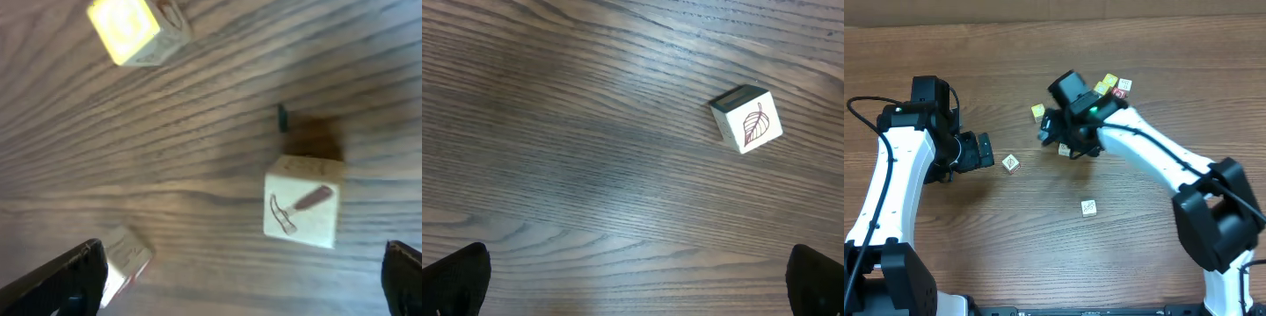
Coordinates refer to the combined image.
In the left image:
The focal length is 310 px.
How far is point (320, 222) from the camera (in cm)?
12.6
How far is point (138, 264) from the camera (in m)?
0.194
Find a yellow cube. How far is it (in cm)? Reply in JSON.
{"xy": [135, 17], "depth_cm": 13.7}
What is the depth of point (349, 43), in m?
0.135
